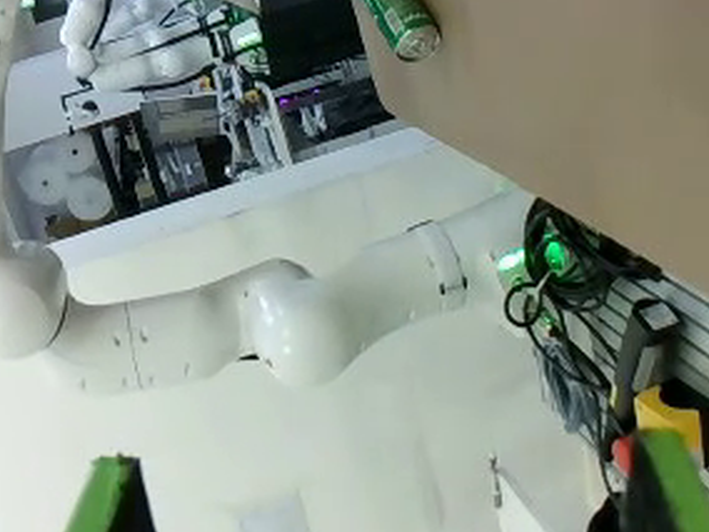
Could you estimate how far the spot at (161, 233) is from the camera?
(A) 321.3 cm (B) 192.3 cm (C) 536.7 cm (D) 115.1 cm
B
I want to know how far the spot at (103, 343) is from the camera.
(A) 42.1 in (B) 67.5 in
A
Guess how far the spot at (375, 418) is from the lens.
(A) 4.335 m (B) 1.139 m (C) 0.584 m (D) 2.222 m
D
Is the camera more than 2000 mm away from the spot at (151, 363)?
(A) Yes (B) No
B
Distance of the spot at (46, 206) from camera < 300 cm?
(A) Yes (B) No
B
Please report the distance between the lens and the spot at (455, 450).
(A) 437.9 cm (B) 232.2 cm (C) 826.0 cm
B
